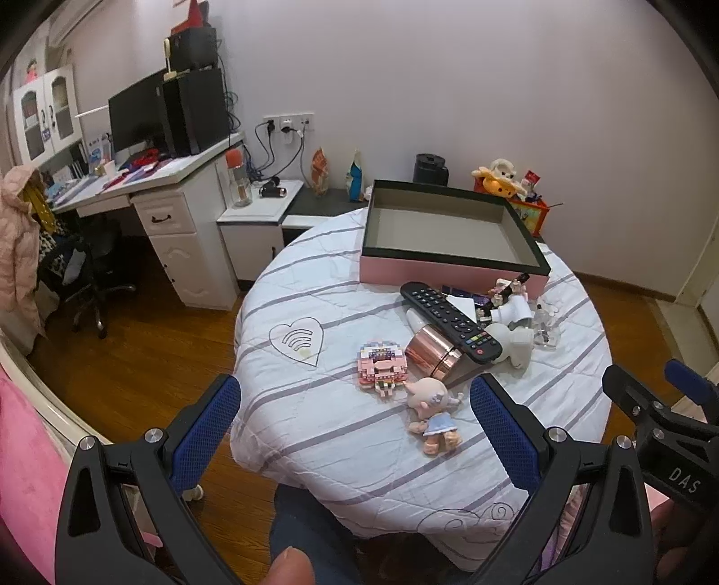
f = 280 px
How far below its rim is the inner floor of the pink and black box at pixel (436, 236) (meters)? 0.053
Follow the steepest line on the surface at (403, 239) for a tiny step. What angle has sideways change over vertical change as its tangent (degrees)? 89
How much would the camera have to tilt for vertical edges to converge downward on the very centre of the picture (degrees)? 45
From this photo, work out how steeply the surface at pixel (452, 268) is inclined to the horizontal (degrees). 84
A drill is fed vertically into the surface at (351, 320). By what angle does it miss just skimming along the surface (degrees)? 90
